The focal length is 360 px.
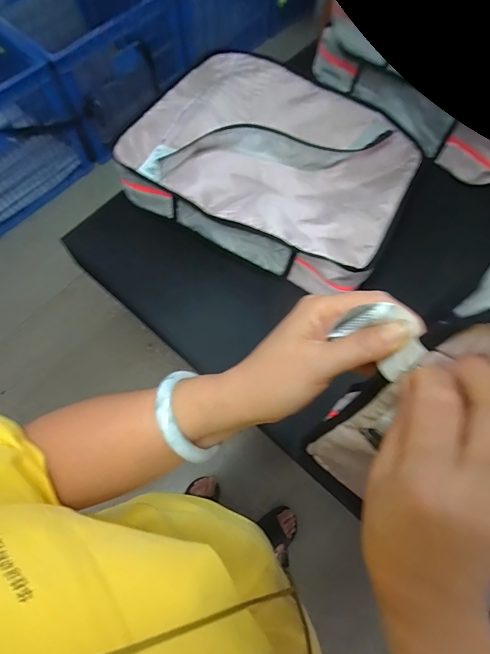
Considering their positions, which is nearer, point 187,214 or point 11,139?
point 187,214

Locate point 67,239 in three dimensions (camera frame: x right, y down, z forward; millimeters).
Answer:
(-348, -172, 711)

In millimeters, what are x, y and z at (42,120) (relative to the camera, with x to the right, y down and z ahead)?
(-783, -798, 1401)

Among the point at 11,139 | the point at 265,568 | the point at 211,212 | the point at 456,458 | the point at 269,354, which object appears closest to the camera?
the point at 456,458

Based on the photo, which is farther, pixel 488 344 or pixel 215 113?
pixel 215 113

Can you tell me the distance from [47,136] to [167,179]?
123.0 centimetres

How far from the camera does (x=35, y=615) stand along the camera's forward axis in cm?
16.4

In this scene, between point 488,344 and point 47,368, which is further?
point 47,368

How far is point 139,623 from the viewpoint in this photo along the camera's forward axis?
0.586 ft

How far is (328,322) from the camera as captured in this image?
0.236m

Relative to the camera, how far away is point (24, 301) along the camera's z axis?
5.256ft

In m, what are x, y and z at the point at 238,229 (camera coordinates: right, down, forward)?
(-0.011, -0.171, 0.634)

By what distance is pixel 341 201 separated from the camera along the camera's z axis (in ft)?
2.110

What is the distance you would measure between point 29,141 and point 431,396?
70.42 inches

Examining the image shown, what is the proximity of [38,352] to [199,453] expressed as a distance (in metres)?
1.370

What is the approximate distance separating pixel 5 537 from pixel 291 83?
80.4cm

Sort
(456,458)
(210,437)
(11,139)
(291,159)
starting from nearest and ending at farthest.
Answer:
(456,458), (210,437), (291,159), (11,139)

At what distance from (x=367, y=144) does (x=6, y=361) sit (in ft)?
4.688

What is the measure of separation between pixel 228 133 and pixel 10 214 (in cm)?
138.5

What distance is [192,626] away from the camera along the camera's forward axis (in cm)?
18.9

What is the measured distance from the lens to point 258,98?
0.688 m

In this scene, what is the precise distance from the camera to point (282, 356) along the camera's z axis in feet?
0.759

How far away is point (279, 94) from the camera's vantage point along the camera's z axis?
694 mm
